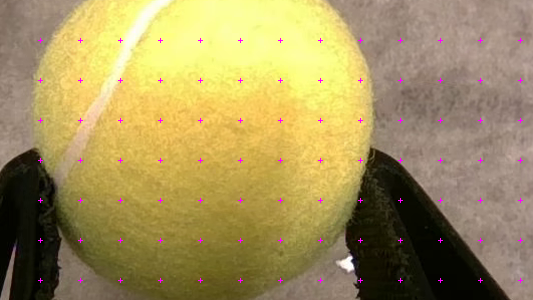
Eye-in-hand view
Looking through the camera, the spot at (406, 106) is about 591 mm away.
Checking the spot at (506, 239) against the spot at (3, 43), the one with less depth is the spot at (3, 43).
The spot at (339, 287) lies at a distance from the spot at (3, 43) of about 354 mm.
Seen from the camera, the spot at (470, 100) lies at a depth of 602 mm.
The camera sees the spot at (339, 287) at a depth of 577 mm.
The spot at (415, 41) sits 593 mm from the camera.
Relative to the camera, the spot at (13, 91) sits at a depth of 527 mm.
